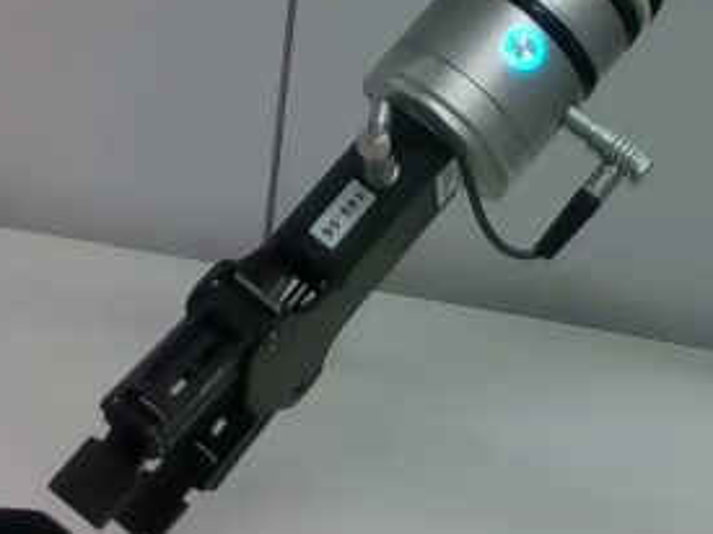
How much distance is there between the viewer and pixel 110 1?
0.849 metres

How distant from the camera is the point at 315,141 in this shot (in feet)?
2.793

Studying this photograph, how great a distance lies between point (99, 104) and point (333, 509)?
372mm

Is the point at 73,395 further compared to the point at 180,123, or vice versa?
the point at 180,123

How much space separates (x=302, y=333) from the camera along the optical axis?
0.489 metres

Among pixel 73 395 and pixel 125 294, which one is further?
pixel 125 294

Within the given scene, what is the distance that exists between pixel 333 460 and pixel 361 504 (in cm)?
4.0

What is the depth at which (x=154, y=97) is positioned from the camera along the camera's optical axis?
859 mm

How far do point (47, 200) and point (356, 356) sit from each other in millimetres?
244

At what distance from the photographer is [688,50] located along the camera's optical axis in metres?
0.795

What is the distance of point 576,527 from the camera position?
57.0 centimetres

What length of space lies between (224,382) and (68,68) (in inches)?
16.90

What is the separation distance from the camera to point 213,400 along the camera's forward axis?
476 mm

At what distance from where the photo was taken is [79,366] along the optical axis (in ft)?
2.206

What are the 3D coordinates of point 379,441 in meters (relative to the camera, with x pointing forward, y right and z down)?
(0.627, 0.009, 0.069)

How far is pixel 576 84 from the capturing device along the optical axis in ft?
1.672

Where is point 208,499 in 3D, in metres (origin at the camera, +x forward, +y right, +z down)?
(0.559, -0.051, 0.081)

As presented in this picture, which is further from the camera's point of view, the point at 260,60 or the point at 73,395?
the point at 260,60

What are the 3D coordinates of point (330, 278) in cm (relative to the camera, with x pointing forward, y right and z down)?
(48.5, -0.8, 0.4)

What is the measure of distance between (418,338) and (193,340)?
295 mm

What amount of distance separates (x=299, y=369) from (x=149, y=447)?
0.060 meters
